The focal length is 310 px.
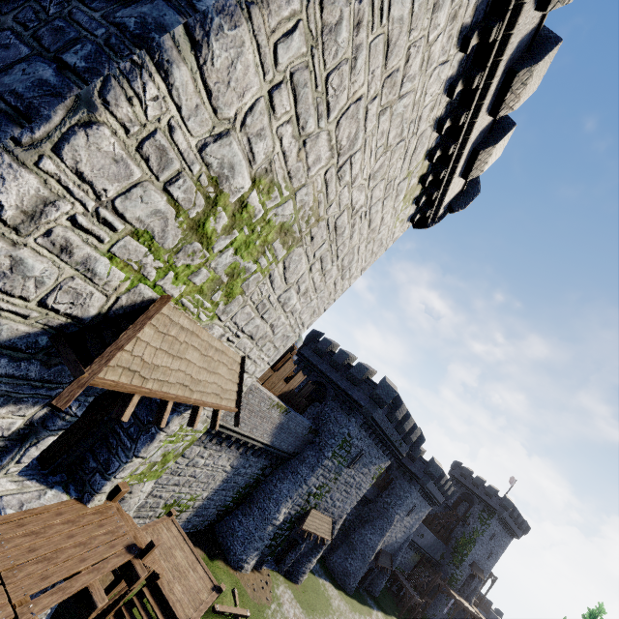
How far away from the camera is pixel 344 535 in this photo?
37.3m

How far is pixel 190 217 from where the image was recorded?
4469 mm

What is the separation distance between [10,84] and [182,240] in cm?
224

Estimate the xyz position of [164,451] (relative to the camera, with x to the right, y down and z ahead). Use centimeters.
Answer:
(-436, 427, 933)

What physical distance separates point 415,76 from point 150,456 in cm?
1140

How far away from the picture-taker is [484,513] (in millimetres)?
53906

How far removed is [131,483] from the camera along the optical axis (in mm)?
9031

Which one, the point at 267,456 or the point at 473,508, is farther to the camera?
the point at 473,508

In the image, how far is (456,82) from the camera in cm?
749

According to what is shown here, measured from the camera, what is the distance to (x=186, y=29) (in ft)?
10.1

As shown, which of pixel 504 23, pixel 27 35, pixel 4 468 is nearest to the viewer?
pixel 27 35

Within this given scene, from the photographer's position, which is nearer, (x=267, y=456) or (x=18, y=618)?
(x=18, y=618)

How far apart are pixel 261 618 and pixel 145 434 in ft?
67.5

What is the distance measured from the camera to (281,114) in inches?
177

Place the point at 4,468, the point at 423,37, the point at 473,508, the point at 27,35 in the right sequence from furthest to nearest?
the point at 473,508 → the point at 423,37 → the point at 4,468 → the point at 27,35

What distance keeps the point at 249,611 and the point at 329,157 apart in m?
24.8

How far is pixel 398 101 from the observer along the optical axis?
253 inches

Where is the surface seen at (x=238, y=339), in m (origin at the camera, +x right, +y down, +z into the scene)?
(-1.86, 0.80, 8.12)

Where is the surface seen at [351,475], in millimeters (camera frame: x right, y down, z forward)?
(3683, 14521, 27094)

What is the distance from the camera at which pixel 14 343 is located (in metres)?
3.79

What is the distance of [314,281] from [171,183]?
578cm

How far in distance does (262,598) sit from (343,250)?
25385 millimetres
